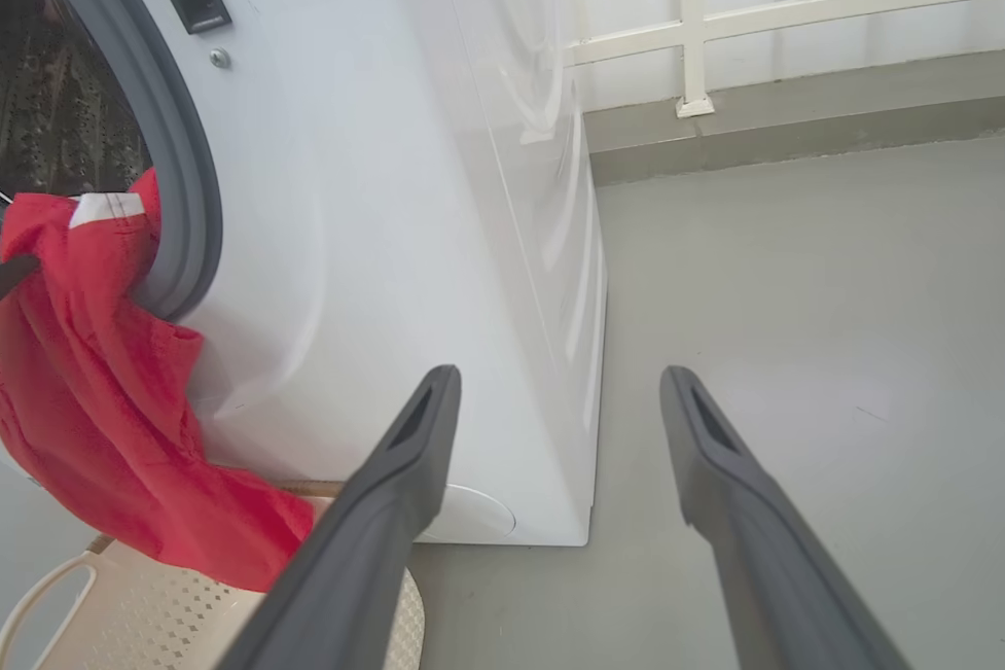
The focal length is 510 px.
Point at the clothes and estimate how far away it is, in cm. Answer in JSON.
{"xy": [94, 383], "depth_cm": 29.7}
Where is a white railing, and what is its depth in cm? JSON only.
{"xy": [811, 2], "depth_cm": 85.2}
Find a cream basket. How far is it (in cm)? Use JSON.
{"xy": [143, 614], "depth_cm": 42.4}
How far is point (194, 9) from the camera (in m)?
0.20
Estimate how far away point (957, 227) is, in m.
0.67
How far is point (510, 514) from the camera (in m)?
0.40
